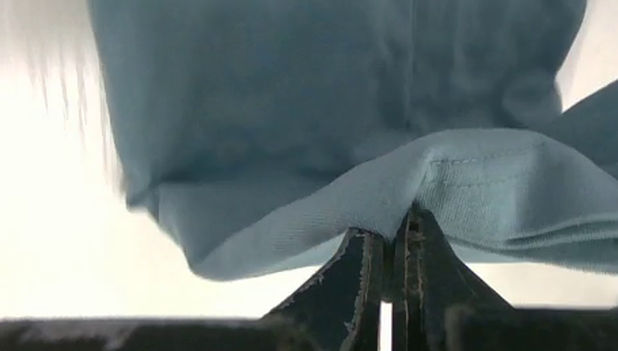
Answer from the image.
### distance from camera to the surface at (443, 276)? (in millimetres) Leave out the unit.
92

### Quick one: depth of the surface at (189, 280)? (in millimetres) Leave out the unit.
268

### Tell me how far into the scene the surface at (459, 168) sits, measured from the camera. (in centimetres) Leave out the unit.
15

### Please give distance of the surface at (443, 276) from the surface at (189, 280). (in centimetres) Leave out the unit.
19

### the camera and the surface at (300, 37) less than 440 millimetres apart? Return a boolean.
true

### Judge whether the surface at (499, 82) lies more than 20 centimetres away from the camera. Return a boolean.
true

